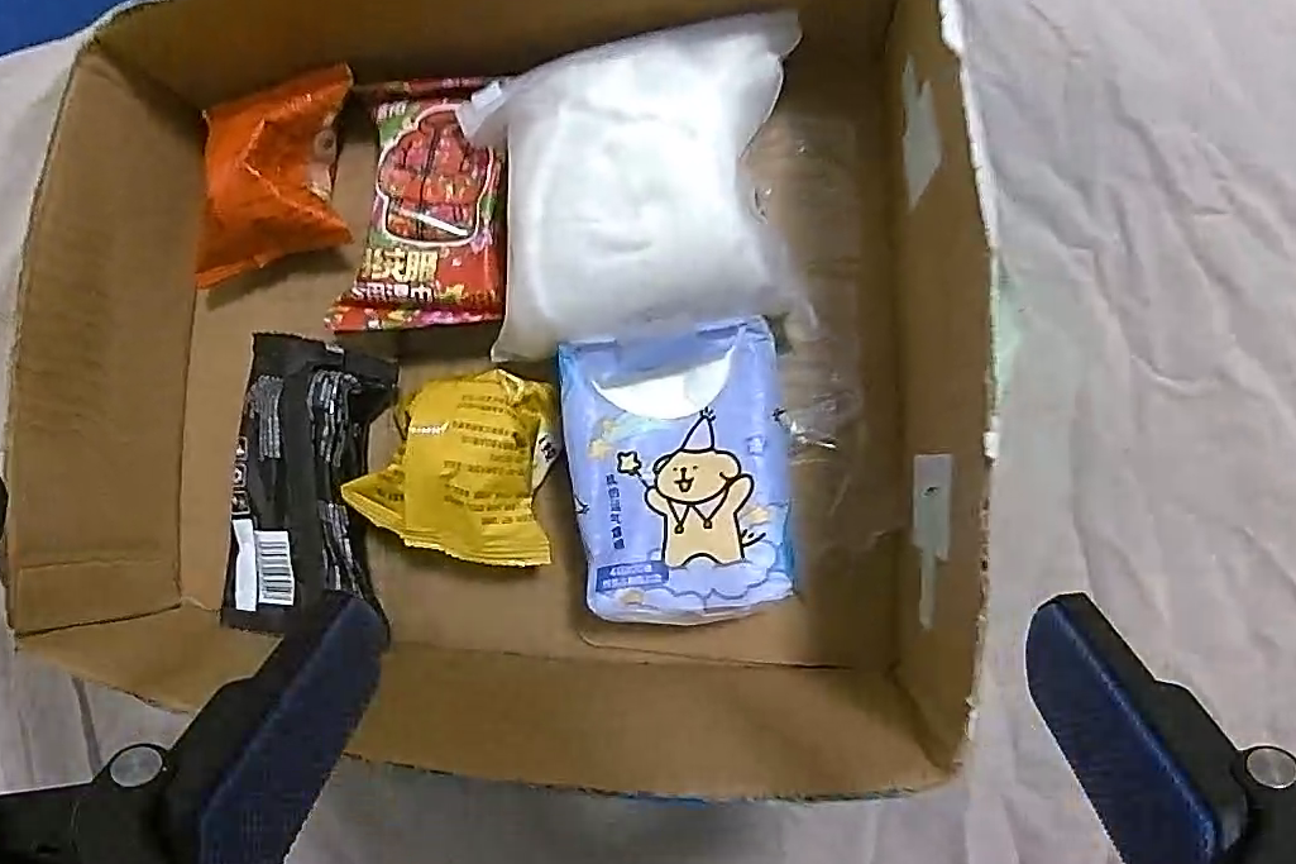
Query: Taking the cardboard box @ (843,688) as the reference point, is the black packet to the right or to the left in the picture?
a: right
b: left
Result: b
Query: From this view, does the blue tissue pack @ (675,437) appear narrower than 1 inch?
a: Yes
b: No
Result: b
Query: Hey, in this wrist-cam shot, is the black packet down or up from the cardboard box @ (843,688)?
a: up
b: down
Result: a
Query: From the viewpoint of the camera, is the blue tissue pack to the right or left of the yellow bag @ (478,443)?
a: right
b: left
Result: a
Query: Is the white bag @ (640,225) to the right of the cardboard box @ (843,688) or to the left of it, in the image?
a: left
b: right
Result: a
Query: To get the black packet to the white bag @ (640,225), which way does it have to go in the frame: down or up?
a: down
b: up
Result: b
Query: Tell me whether the blue tissue pack needs to go down or up in the image to reach the cardboard box @ (843,688).
a: up
b: down
Result: b
